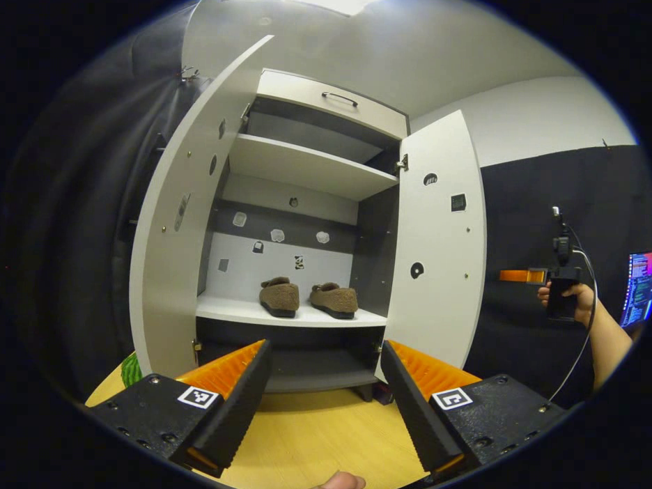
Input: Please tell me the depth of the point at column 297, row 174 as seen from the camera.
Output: 0.643 m
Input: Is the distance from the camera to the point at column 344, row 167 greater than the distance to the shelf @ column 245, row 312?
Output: yep
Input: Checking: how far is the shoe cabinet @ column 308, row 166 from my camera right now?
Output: 0.577 m
